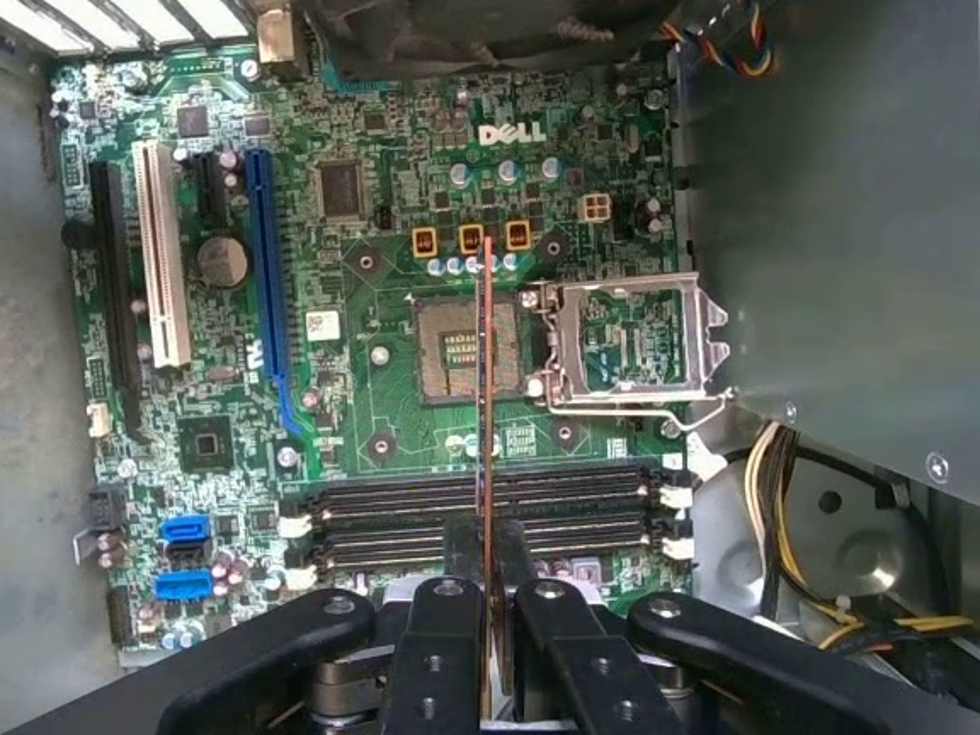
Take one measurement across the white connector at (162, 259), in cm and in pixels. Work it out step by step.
True size: about 8.5 cm
Endpoints: (151, 144), (173, 365)
Size in pixels = sqrt((173 - 151)^2 + (365 - 144)^2) = 222 px
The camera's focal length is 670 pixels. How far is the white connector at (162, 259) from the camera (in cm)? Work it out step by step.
Depth = focal length * true size / size in pixels = 670 * 8.5 / 222 = 25.7 cm
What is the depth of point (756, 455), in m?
0.271
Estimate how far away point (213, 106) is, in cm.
26.6
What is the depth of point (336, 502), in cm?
27.2
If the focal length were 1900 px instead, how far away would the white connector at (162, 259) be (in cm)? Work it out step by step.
Depth = focal length * true size / size in pixels = 1900 * 8.5 / 222 = 72.7 cm
